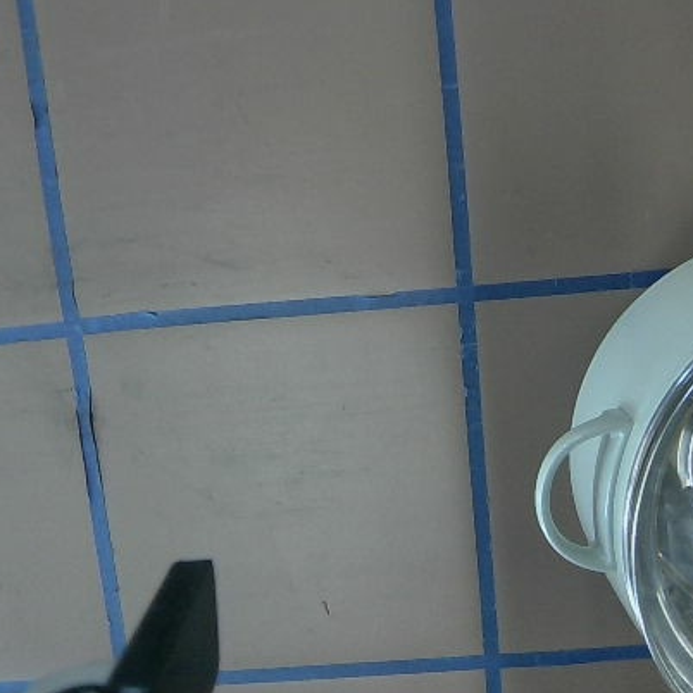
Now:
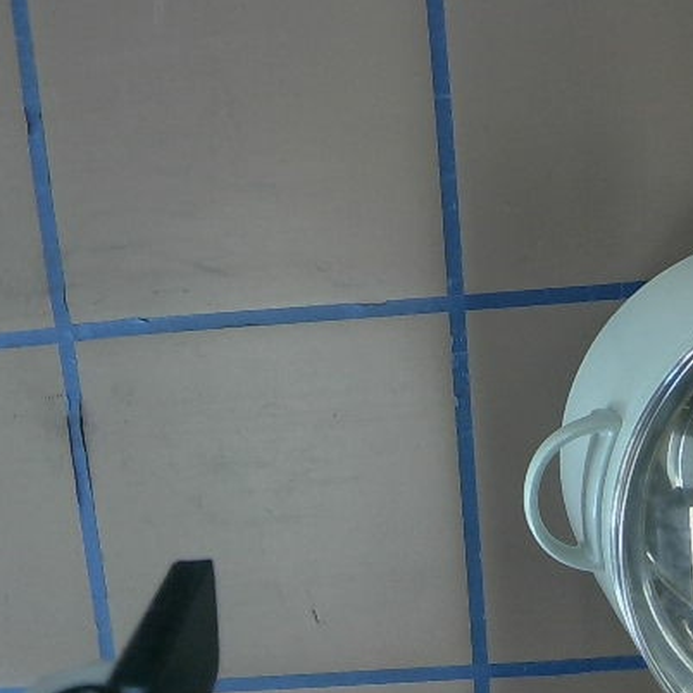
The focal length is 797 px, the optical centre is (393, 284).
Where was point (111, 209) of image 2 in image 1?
[118, 204]
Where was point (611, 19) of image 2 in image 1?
[623, 11]
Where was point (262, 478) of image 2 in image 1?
[272, 471]
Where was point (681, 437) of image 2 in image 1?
[691, 435]
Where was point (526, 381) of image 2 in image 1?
[535, 376]
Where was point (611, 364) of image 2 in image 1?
[621, 362]
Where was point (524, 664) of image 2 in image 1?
[532, 654]
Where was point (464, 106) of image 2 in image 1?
[474, 99]
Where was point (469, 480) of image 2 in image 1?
[478, 473]
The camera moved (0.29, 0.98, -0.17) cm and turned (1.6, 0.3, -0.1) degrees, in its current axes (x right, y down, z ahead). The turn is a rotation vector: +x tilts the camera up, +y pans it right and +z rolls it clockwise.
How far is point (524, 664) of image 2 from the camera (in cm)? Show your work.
Same point in image 1: (532, 654)
Lens distortion: small
With the camera's turn undone = (532, 654) rotated by (-1.6, -0.3, 0.1) degrees = (529, 681)
Disparity in y = 681 - 664 = 17 px
Pixels from centre = 681 - 284 = 397 px
Depth = (focal length * move down - pixels from centre * move ahead) / disparity = (797 * 0.98 - 397 * (-0.17)) / 17 = (781.06 - (-67.49)) / 17 = 848.55 / 17 = 49.9 cm
